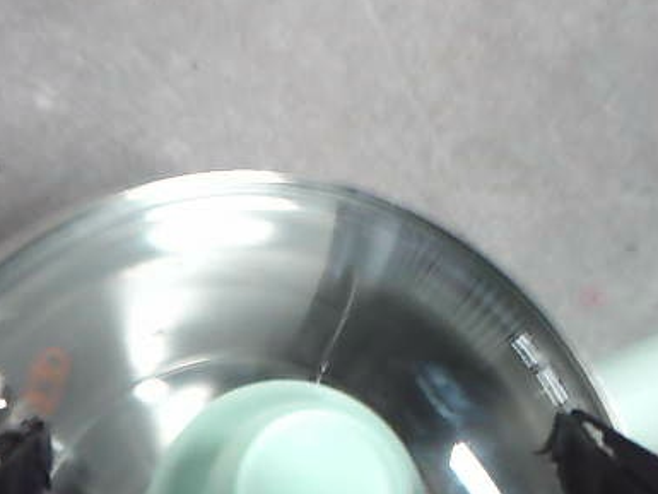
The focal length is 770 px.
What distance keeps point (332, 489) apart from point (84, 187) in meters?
0.249

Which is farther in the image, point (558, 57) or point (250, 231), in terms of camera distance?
point (558, 57)

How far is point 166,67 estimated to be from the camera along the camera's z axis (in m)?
0.367

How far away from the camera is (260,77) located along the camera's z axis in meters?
0.376

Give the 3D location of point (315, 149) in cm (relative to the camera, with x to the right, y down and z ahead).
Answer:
(-0.6, -4.6, 36.4)

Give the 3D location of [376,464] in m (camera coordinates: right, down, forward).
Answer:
(0.007, 0.033, 0.117)

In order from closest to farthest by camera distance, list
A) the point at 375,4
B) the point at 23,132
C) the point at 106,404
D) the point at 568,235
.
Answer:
the point at 106,404 → the point at 23,132 → the point at 568,235 → the point at 375,4

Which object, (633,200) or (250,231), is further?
(633,200)

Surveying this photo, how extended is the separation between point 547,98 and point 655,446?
9.22 inches

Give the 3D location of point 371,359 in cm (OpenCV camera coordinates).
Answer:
(1.1, 3.0, 20.7)

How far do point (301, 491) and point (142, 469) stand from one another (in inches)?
2.80

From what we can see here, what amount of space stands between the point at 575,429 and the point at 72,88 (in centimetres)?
29.9

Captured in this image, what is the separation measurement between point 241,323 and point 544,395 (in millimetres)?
74

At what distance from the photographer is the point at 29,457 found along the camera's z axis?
0.113 m

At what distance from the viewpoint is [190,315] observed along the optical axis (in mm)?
183

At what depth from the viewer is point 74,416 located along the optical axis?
16.8 cm

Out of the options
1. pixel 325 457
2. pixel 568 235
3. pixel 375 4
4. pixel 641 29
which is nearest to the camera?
pixel 325 457

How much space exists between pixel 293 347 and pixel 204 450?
0.072 metres

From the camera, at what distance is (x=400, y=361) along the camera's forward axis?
0.671 feet

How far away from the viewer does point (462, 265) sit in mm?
192

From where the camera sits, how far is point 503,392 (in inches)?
7.55

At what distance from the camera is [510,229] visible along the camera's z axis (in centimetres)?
36.8
